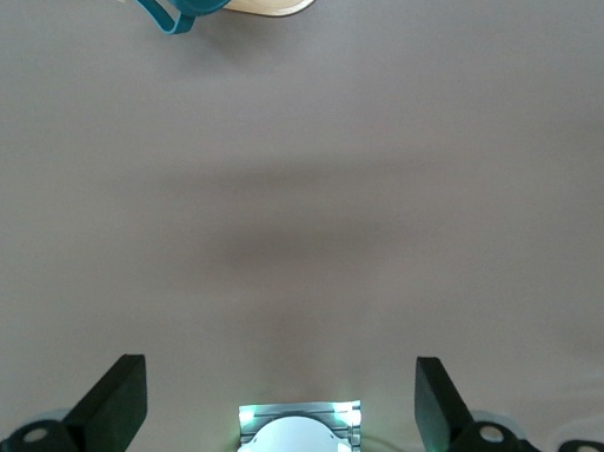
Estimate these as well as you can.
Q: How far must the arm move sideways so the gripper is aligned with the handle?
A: left by 10.4 centimetres
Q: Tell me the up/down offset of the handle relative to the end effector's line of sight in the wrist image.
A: up by 17.8 centimetres
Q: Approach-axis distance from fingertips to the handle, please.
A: around 21.9 centimetres
